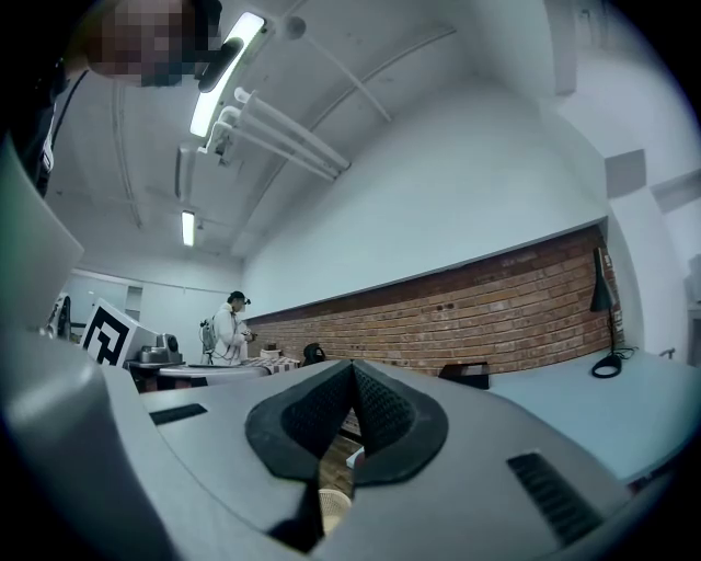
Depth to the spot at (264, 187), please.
2136 millimeters.
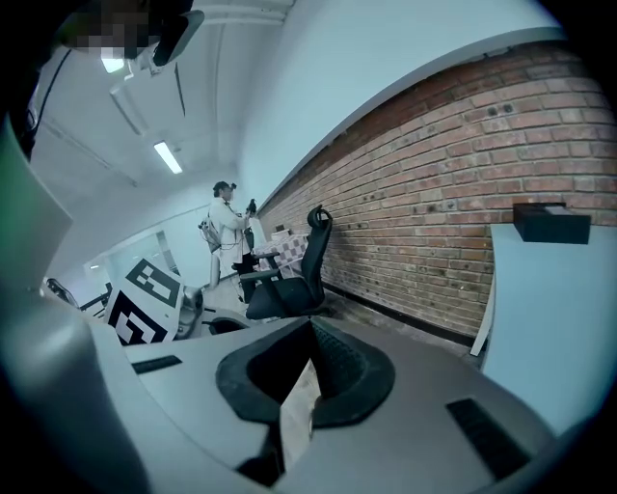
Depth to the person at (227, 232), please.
1450 millimeters.
